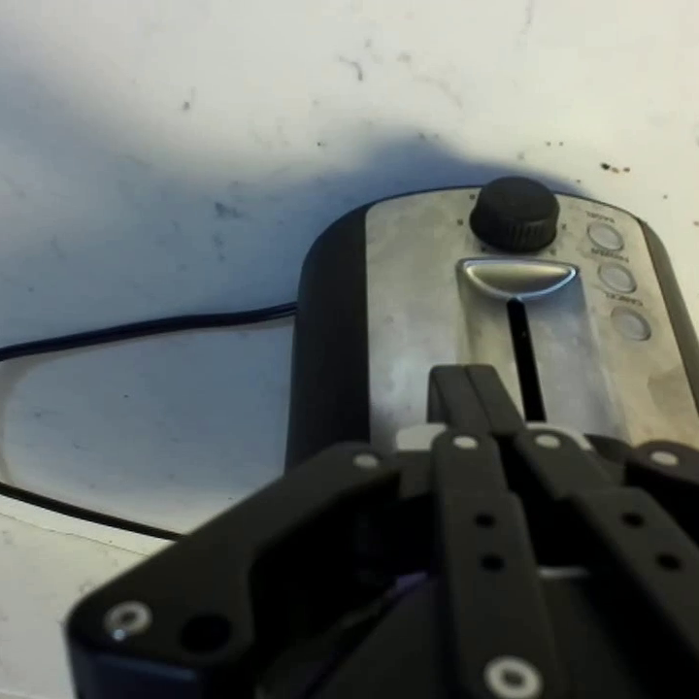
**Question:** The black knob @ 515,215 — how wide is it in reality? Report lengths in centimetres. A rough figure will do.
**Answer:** 3 cm

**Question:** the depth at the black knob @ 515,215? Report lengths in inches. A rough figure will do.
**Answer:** 9 in

